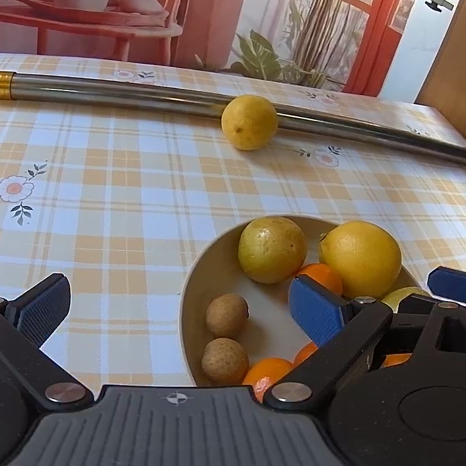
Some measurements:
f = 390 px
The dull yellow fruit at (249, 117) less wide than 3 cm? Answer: No.
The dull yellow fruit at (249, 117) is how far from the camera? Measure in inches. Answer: The depth is 14.0 in.
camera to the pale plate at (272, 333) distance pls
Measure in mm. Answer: The depth is 232 mm.
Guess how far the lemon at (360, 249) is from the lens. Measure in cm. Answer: 23.9 cm from the camera.
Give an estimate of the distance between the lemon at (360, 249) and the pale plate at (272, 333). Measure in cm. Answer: About 8.2 cm apart.
